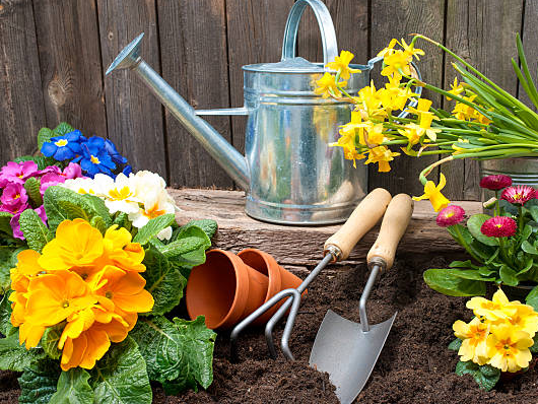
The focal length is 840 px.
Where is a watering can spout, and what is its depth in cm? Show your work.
Pixel: (185, 113)
Edges: (124, 48), (248, 188)
Size in the image = sqrt((248 - 124)^2 + (188 - 48)^2) = 187 px
Physical size: about 25.3 cm
Depth = focal length * physical size / size in the image = 840 * 25.3 / 187 = 113.6 cm
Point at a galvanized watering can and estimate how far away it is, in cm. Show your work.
Pixel: (280, 131)
Edges: (140, 36), (353, 208)
Size in the image = sqrt((353 - 140)^2 + (208 - 36)^2) = 274 px
Physical size: about 36.8 cm
Depth = focal length * physical size / size in the image = 840 * 36.8 / 274 = 112.8 cm
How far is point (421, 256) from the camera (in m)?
1.123
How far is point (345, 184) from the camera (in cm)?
114.5
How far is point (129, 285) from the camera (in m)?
0.906
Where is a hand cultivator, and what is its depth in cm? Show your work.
Pixel: (332, 255)
Edges: (234, 358), (387, 192)
Size in the image = sqrt((387 - 234)^2 + (358 - 192)^2) = 226 px
Physical size: about 28.4 cm
Depth = focal length * physical size / size in the image = 840 * 28.4 / 226 = 105.6 cm
